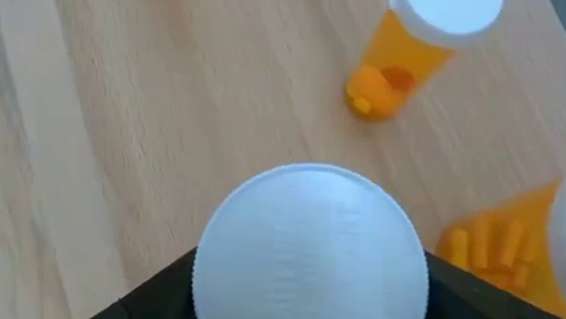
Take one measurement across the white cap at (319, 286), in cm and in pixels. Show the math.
Real size ≈ 4.5 cm
Edge pixels: (192, 286), (428, 286)
Size in pixels = 428 − 192 = 236 px
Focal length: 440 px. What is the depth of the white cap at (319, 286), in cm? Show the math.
Depth = focal length × real size ÷ size in pixels = 440 × 4.5 ÷ 236 = 8.4 cm
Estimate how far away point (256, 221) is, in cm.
8.4
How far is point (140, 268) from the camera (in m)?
0.145
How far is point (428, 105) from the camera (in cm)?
16.7
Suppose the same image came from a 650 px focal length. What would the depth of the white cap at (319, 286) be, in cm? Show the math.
Depth = focal length × real size ÷ size in pixels = 650 × 4.5 ÷ 236 = 12.4 cm
